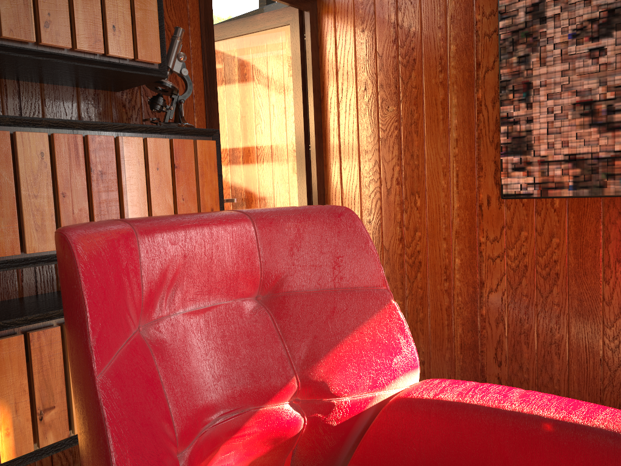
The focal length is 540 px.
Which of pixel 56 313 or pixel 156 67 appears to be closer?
pixel 56 313

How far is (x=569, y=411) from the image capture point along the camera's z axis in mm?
760

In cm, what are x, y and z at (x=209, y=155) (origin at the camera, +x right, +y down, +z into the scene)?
(-34, -26, 182)

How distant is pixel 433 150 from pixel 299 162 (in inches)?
29.0

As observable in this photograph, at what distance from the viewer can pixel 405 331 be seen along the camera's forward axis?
3.18ft

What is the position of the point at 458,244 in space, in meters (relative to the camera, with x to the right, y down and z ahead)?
(0.64, 0.05, 2.34)

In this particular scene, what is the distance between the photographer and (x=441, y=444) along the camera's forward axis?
33.6 inches

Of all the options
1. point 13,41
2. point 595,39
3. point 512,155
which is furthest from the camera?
point 512,155

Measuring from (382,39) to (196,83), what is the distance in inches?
35.6

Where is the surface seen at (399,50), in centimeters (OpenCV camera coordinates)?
(40, -83, 243)

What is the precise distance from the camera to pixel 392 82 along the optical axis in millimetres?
2473

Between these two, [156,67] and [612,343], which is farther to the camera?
[612,343]

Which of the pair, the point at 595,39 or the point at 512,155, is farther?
the point at 512,155

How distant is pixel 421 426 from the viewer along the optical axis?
2.86 feet

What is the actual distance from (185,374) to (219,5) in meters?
26.7

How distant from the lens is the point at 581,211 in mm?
2006

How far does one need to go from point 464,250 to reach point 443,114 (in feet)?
1.95

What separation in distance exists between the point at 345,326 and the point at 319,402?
0.14 m

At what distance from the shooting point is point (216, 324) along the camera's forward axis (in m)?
0.91

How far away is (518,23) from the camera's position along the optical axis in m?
2.02

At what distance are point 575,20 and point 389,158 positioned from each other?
93cm

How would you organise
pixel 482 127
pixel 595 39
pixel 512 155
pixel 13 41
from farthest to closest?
pixel 482 127, pixel 512 155, pixel 595 39, pixel 13 41

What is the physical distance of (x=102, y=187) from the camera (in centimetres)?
153
